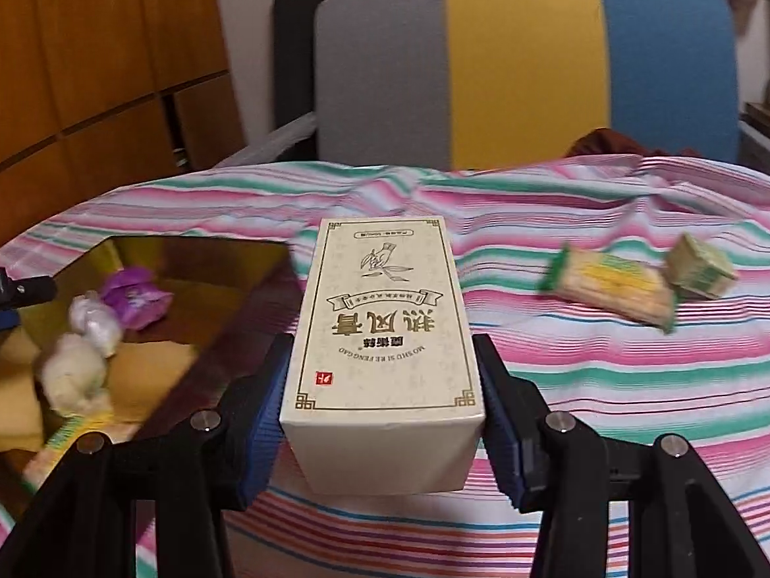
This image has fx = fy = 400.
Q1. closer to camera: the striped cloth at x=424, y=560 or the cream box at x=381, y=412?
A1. The cream box.

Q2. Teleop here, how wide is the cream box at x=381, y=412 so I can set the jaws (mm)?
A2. 45 millimetres.

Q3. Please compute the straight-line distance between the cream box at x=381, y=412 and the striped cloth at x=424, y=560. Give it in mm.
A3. 122 millimetres.

